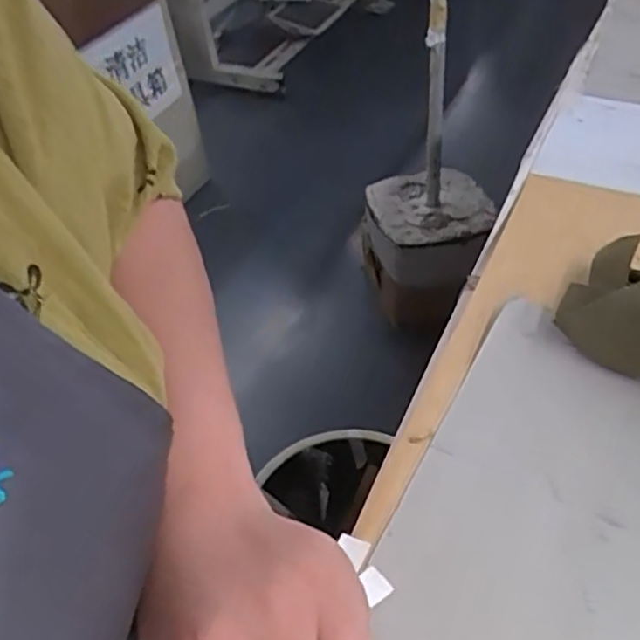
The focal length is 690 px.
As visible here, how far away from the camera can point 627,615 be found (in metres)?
0.277

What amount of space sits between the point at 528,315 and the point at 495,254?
98 mm

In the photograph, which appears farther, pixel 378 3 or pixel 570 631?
pixel 378 3

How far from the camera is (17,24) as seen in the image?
232mm

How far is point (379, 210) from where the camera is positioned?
1357mm

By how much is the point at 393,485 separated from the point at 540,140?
33.7cm

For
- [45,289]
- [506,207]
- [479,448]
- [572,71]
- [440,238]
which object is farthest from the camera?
[440,238]

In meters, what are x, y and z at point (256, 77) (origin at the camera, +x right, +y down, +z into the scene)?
(-0.171, -0.678, 1.995)

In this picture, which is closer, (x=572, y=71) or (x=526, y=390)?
(x=526, y=390)

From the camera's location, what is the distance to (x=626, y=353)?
36.1 cm

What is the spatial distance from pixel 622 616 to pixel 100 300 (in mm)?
244

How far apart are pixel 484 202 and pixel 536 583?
1.126 metres

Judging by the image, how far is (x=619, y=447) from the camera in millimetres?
333

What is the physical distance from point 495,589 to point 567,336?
0.155m

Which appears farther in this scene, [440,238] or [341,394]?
[341,394]

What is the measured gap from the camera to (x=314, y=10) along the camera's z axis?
2103mm

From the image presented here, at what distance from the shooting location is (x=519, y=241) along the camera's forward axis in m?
0.500

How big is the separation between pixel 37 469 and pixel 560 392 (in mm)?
269

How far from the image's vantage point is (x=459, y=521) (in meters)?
0.317

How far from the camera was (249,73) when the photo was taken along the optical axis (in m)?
2.004

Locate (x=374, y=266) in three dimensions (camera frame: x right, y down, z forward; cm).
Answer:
(11.5, -10.8, 142.5)

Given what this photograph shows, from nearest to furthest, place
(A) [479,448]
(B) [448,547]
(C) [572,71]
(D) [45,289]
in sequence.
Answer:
(D) [45,289] < (B) [448,547] < (A) [479,448] < (C) [572,71]

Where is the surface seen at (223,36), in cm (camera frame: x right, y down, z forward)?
(-30.9, -93.7, 237.4)
